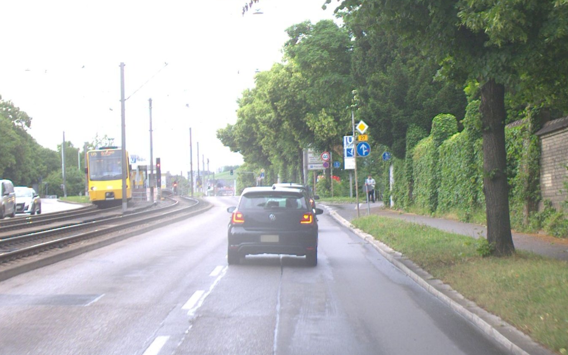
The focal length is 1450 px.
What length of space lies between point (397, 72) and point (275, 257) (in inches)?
1409

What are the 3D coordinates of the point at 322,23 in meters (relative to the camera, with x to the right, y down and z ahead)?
(1.95, -7.84, 74.43)

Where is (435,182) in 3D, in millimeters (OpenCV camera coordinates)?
(5902, 188, 56634)

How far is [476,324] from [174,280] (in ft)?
22.2

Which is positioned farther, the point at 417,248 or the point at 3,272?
the point at 417,248

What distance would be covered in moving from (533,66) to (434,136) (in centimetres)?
3070

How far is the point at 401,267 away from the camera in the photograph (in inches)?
957

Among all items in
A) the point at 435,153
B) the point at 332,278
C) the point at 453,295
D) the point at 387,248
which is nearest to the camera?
the point at 453,295

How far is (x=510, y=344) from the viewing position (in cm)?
1328

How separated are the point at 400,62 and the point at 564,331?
2007 inches

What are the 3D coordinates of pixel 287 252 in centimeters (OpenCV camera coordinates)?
(6, 131, 2540)

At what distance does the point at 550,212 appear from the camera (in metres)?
33.9

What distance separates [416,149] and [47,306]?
47.1 m

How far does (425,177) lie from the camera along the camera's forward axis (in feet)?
197

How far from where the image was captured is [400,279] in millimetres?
21593

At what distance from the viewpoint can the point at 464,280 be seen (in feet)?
64.2

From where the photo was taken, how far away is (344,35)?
72815mm

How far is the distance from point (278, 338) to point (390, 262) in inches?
492

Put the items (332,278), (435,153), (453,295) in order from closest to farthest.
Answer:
(453,295) < (332,278) < (435,153)

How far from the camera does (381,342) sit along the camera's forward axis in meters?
13.3

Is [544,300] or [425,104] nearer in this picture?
[544,300]

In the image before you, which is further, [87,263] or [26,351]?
[87,263]

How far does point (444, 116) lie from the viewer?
52109 millimetres
